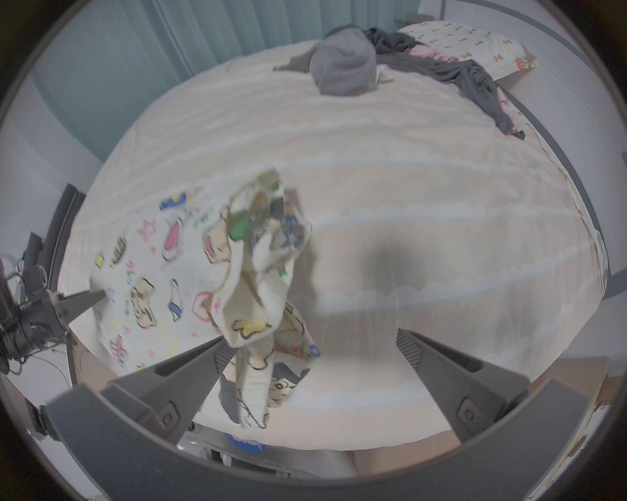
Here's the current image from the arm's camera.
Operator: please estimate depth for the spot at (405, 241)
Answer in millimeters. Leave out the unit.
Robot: 145
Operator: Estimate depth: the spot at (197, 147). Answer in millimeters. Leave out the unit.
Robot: 242
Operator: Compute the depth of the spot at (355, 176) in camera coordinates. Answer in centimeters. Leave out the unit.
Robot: 17.5
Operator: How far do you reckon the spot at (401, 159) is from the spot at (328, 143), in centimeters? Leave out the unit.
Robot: 9.4
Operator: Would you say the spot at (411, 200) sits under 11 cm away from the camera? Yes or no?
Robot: No
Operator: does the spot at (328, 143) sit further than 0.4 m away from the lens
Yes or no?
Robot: No
